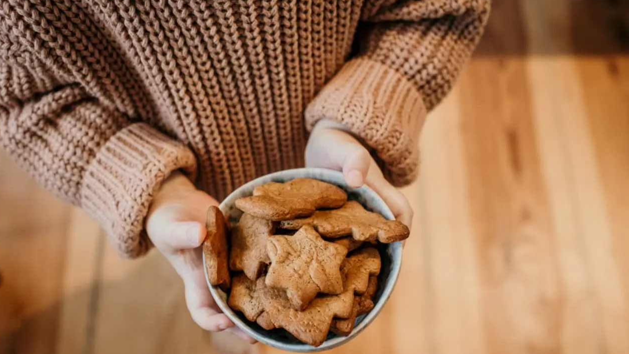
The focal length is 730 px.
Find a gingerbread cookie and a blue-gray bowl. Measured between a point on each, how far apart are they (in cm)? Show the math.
Gingerbread cookie: at (352, 224), depth ≈ 46.6 cm
Blue-gray bowl: at (383, 277), depth ≈ 47.5 cm
Offset across the image ≈ 4.0 cm
Depth offset = 47.5 - 46.6 = 0.9 cm
Total distance = sqrt(offset across the image^2 + depth offset^2) = sqrt(4.0^2 + 0.9^2) = 4.1 cm
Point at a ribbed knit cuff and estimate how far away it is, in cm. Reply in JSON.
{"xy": [131, 183], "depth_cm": 52.6}
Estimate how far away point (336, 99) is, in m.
0.535
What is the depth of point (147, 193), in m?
0.521
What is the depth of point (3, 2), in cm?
45.6
